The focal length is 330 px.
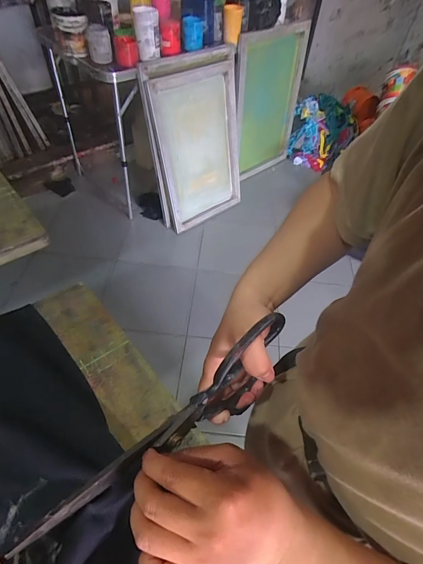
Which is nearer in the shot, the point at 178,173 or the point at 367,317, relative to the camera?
the point at 367,317

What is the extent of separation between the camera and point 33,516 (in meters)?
0.215

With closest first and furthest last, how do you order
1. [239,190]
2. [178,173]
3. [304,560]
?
[304,560], [178,173], [239,190]

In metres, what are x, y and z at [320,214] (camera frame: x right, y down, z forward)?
(0.112, -0.065, 0.342)

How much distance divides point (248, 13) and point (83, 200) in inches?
47.49

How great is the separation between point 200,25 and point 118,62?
0.407 meters

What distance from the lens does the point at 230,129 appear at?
191.0cm

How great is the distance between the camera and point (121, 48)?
4.512 ft

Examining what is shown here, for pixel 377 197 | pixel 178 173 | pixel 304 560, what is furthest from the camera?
pixel 178 173

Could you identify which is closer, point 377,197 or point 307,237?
point 377,197

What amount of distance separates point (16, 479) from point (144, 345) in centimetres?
103.0

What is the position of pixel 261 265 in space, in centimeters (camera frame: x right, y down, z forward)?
(4.9, -1.3, 32.1)

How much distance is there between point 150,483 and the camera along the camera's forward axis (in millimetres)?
190

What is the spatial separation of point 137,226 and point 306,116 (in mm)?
1557

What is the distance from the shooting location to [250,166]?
2.242 metres

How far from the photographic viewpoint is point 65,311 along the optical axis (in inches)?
13.24

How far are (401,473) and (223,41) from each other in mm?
1936

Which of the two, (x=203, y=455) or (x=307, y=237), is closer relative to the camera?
(x=203, y=455)

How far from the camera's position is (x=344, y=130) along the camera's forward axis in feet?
8.005

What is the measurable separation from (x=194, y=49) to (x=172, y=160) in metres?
0.450

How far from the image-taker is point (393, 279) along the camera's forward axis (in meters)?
0.193

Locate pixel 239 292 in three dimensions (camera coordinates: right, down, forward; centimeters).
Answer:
(2.7, 1.2, 30.8)

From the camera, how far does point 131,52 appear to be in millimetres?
1418
